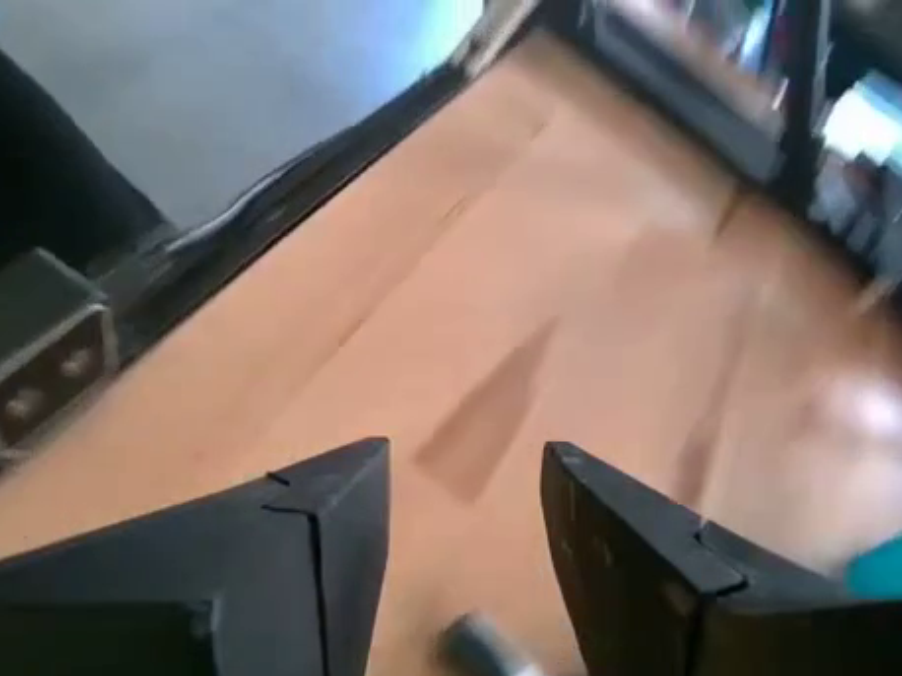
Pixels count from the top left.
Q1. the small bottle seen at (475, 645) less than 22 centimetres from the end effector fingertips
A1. yes

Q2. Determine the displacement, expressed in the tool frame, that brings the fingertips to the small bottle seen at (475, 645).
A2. right 0.9 centimetres, down 10.7 centimetres, forward 6.8 centimetres

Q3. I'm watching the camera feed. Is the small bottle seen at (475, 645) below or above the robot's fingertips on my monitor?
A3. below

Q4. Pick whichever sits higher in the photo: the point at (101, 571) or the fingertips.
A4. the fingertips

